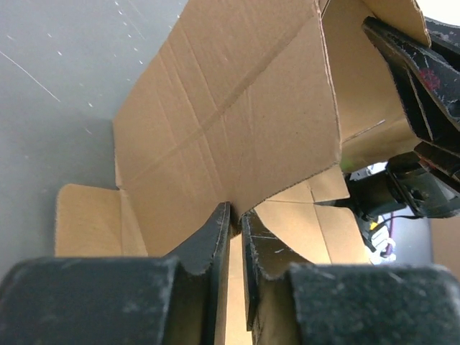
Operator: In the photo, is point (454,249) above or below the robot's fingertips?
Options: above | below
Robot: below
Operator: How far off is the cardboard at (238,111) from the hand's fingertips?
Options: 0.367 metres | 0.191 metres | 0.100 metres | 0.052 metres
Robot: 0.052 metres
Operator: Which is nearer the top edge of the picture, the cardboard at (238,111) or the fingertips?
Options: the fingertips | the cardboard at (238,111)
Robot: the cardboard at (238,111)
